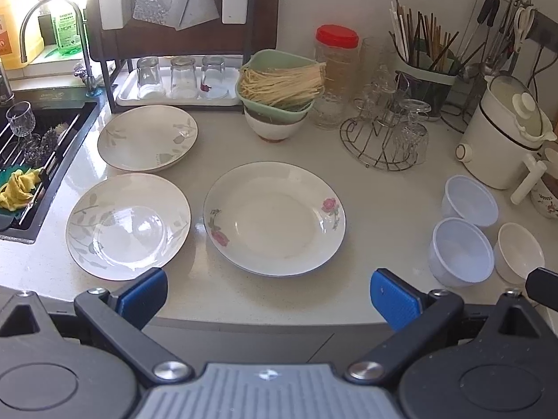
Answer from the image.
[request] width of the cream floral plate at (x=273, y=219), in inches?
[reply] That'd be about 7.8 in.
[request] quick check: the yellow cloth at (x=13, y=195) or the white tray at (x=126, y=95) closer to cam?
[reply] The yellow cloth, I think.
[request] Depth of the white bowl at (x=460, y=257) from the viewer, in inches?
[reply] Roughly 18.5 in.
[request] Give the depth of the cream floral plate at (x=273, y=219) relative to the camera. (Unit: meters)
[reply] Maybe 0.490 m.
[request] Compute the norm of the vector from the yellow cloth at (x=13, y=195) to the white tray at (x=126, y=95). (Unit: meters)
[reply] Around 0.332 m, point to point.
